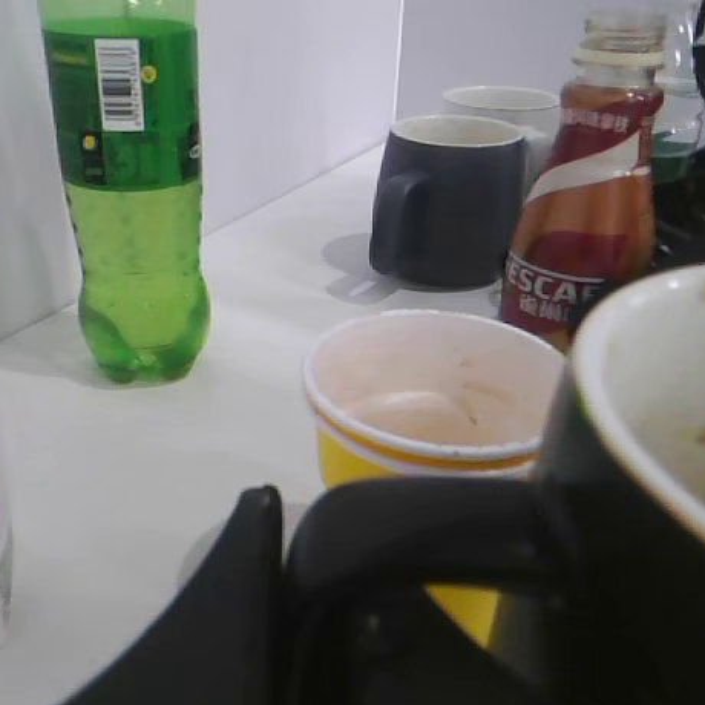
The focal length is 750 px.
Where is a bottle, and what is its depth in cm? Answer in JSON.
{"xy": [120, 54], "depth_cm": 28.3}
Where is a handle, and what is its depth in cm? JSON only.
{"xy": [396, 206], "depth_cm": 40.7}
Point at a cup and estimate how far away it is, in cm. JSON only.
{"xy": [446, 203], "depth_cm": 42.2}
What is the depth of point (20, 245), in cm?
38.8
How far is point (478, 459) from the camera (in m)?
0.171
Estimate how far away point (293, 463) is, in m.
0.296
